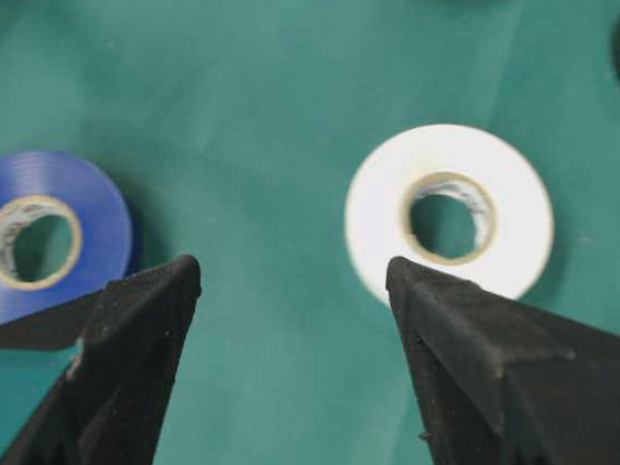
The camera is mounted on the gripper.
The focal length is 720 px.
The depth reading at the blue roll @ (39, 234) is 291 millimetres.
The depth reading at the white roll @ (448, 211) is 289 millimetres.
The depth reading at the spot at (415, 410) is 269 millimetres.
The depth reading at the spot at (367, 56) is 309 millimetres.
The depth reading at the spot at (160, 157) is 299 millimetres.
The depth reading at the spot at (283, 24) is 314 millimetres.
